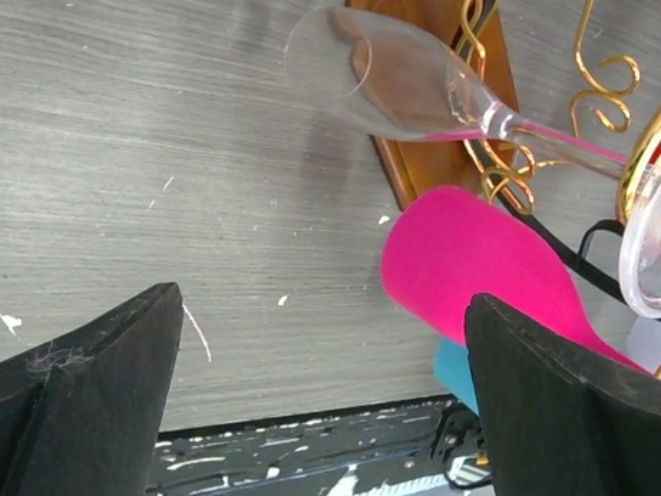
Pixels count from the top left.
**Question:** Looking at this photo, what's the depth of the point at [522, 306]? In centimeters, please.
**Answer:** ~27.7 cm.

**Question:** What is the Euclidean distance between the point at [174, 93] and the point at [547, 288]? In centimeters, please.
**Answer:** ~24.1 cm.

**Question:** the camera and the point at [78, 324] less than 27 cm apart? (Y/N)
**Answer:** N.

